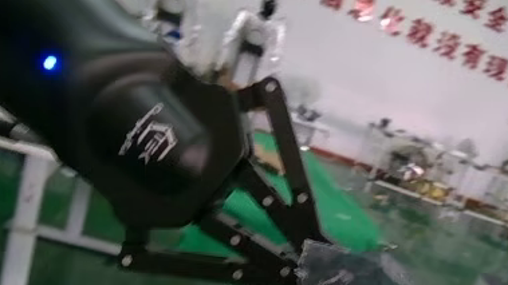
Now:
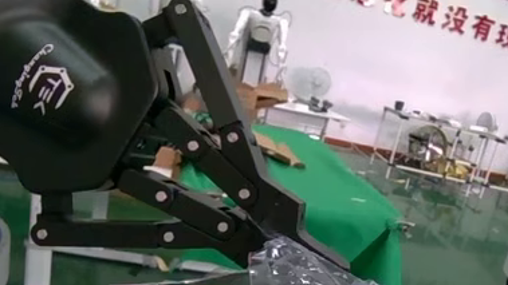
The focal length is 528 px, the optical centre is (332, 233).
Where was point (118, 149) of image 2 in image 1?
[204, 196]
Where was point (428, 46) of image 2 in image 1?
[418, 67]
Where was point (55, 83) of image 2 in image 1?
[160, 140]
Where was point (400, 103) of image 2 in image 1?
[385, 121]
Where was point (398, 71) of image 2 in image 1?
[387, 89]
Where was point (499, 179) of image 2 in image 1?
[474, 205]
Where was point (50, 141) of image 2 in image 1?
[147, 185]
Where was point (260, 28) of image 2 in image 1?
[256, 32]
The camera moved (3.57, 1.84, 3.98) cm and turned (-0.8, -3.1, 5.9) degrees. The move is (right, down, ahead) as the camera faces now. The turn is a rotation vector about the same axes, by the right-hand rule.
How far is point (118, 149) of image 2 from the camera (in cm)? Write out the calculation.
Match in image 1: (204, 196)
Lens distortion: small
Corrected for the turn = (204, 196) rotated by (0.8, 3.1, -5.9) degrees = (230, 201)
Disparity in x = 230 - 118 = 112 px
Pixels from centre = 230 - 332 = -102 px
Depth = (focal length × move right - pixels from centre × move ahead) / disparity = (528 × 3.57 - (-102) × 3.98) / 112 = (1884.96 - (-405.96)) / 112 = 2290.92 / 112 = 20.5 cm
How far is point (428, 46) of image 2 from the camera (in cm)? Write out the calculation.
Match in image 1: (418, 67)
Lens distortion: small
Corrected for the turn = (418, 67) rotated by (0.8, 3.1, -5.9) degrees = (430, 48)
Disparity in x = 430 - 428 = 2 px, too small to triangulate
Depth by eye ≈ 613.4 cm
